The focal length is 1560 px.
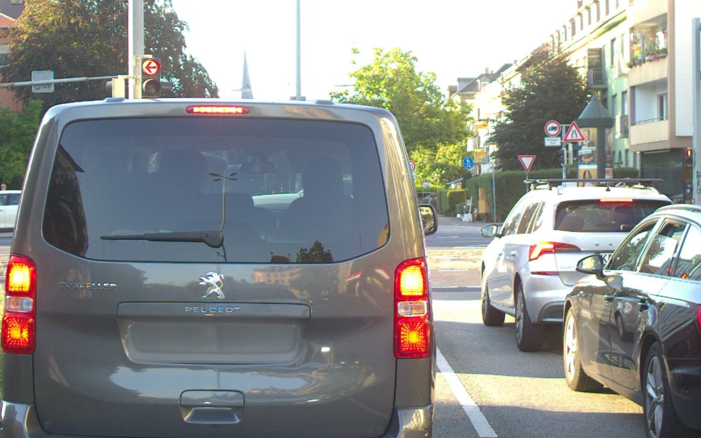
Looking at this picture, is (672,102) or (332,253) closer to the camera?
(332,253)

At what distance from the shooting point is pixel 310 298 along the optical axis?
626 centimetres

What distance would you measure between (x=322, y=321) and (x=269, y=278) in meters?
0.27

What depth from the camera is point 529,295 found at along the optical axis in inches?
587

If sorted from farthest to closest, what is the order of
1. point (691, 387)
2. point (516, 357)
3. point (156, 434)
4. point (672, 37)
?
point (672, 37) > point (516, 357) > point (691, 387) > point (156, 434)

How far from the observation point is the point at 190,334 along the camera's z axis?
6.29 m

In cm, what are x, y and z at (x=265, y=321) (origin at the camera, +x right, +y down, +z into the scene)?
(-34, 41, 628)

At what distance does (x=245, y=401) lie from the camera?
6.25 m

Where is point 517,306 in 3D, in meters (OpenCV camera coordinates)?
(1.68, 0.88, 15.71)

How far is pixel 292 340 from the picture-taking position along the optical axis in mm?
6309

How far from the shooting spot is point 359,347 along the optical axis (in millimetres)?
6251

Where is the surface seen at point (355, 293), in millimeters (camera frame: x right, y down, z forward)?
(22, 297, 6266)

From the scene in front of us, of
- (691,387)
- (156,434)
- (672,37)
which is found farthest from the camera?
(672,37)

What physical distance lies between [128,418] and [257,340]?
0.61 metres

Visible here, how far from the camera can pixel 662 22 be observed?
72.8 m

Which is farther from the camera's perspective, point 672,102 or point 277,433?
point 672,102

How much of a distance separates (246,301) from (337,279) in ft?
1.23

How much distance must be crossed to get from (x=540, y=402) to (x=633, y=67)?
67.0 m

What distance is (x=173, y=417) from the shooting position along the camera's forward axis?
6.29 metres

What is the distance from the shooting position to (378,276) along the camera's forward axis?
20.6 feet

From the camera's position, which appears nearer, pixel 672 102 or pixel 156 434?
pixel 156 434

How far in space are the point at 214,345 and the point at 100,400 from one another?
0.51m

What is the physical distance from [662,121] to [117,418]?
7012 cm
